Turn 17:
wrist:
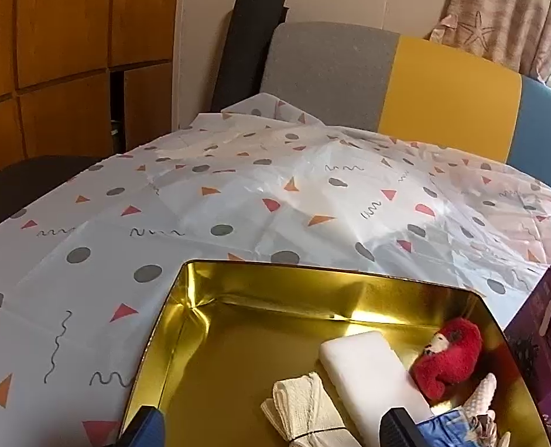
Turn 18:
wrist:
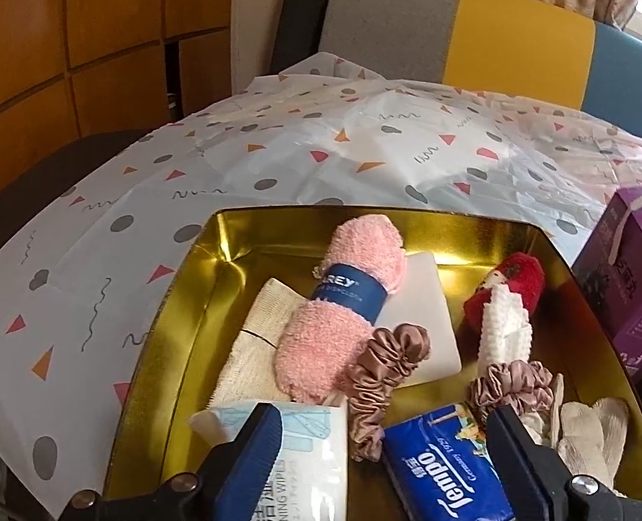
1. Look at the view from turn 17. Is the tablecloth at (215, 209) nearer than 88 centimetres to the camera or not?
Yes
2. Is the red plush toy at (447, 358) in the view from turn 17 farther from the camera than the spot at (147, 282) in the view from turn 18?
No
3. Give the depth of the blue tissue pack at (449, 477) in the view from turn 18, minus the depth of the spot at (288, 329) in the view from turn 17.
-16 centimetres
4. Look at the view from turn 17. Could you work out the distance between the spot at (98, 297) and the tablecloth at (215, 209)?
Approx. 20 centimetres
